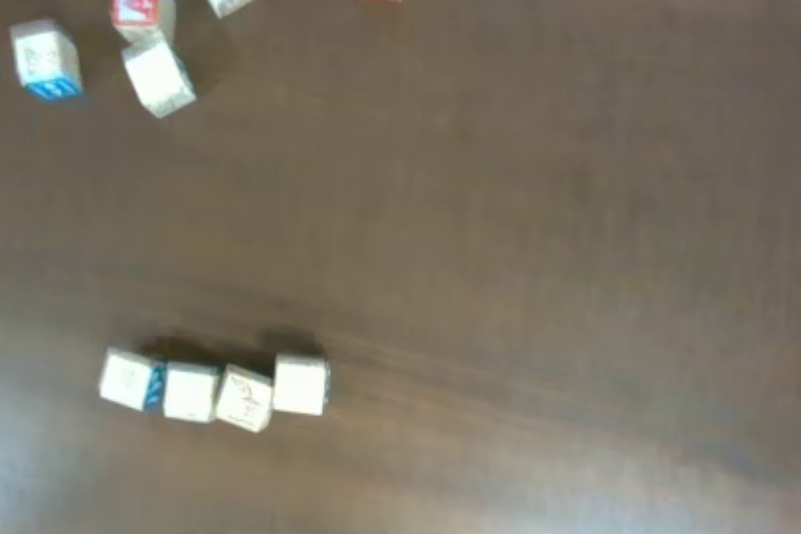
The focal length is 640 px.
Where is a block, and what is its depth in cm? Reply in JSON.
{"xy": [48, 70], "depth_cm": 41.3}
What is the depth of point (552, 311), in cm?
40.4
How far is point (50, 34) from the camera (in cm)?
41.1
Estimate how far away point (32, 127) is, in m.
0.448
